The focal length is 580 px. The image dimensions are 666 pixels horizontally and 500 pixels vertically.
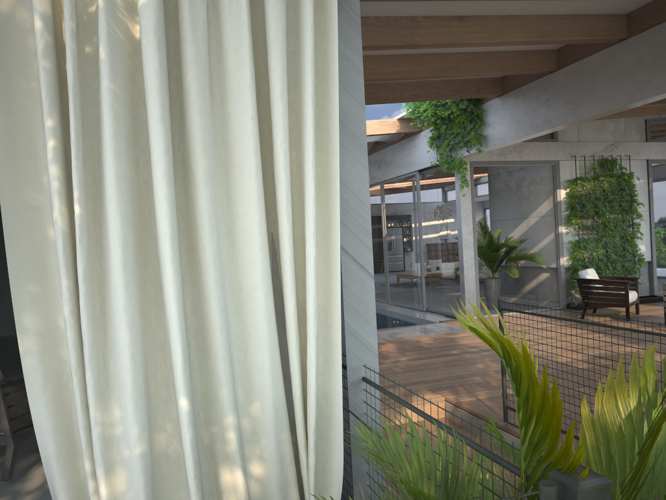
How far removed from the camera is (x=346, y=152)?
2.32 meters

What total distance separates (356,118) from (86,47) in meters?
1.02

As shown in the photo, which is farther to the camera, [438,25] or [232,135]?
[438,25]

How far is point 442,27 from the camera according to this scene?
5515 millimetres

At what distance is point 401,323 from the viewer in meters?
10.3

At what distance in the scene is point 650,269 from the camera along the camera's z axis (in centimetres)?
1094

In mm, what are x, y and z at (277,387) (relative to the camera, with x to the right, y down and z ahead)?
(-203, 503, 2107)

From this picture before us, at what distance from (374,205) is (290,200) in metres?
11.4

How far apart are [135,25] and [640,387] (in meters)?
1.91

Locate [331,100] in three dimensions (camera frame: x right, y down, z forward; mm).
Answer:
(-6, -559, 2161)

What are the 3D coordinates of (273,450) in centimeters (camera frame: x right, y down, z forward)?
(-22, 73, 210)

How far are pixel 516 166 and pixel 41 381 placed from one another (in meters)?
9.34

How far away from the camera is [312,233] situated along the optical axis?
2.10 metres

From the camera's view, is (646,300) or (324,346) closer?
(324,346)

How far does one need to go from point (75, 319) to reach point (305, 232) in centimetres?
83

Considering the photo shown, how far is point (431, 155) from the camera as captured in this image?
34.6 ft

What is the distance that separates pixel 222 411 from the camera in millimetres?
1985

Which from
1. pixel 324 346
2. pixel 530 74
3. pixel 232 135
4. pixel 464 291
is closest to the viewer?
pixel 232 135

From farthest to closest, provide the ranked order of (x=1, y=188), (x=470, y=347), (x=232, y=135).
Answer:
1. (x=470, y=347)
2. (x=232, y=135)
3. (x=1, y=188)

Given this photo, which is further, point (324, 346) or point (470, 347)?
point (470, 347)

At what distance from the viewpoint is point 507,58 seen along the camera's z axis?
7.02m

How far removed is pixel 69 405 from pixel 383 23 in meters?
4.47

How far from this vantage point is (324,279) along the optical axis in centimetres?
222
